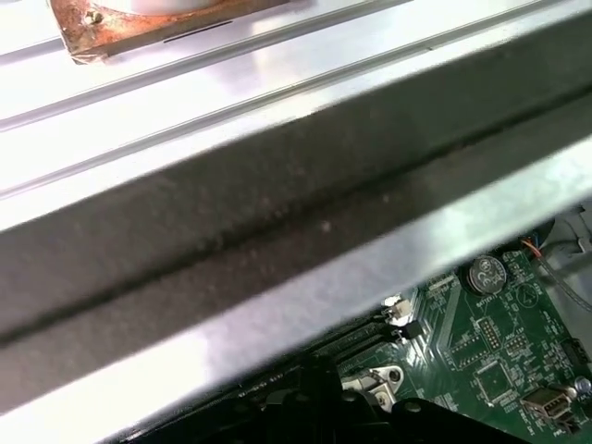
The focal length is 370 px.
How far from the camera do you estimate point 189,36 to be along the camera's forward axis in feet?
0.741

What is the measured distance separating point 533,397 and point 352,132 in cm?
20.5

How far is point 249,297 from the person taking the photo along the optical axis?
0.031m

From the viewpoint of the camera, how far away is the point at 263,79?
0.227 m

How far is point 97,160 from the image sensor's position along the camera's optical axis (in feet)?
0.668

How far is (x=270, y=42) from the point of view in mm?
233

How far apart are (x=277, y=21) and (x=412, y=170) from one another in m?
0.239

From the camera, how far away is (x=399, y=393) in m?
0.174

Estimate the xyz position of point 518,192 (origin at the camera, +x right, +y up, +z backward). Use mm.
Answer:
(22, 3, -36)

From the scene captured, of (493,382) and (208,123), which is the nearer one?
(493,382)

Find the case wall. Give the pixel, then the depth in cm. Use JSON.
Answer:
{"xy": [277, 232], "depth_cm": 3.2}

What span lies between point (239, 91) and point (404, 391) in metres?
0.190

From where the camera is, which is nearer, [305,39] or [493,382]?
[493,382]

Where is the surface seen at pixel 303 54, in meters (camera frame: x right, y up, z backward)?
(0.005, 0.111, -0.233)

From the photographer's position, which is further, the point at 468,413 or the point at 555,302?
the point at 555,302

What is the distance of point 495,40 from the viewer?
0.255m

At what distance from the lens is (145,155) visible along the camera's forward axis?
0.208 m

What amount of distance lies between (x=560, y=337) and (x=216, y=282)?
22.2 cm
